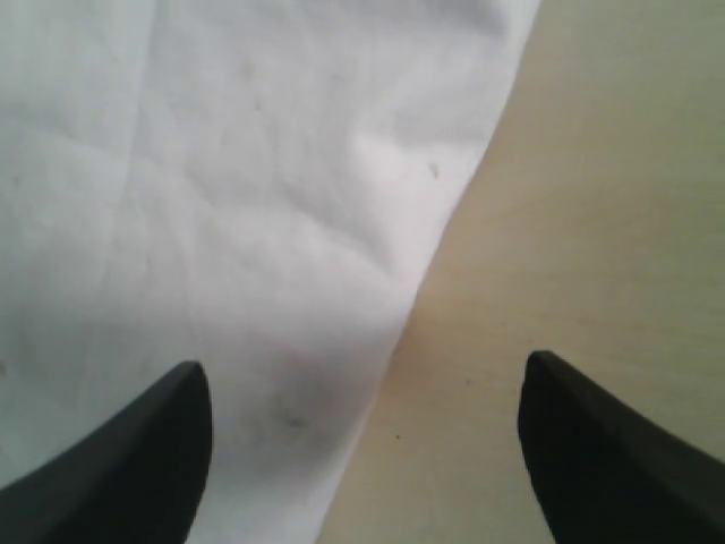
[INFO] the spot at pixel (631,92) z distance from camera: 12.7cm
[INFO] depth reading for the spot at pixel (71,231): 21.7cm
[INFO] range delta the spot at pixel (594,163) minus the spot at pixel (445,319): -2.6cm
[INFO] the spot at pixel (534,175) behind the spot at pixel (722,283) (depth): 2.2cm
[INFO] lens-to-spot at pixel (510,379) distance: 14.9cm
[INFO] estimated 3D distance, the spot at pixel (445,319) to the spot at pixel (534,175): 4.7cm
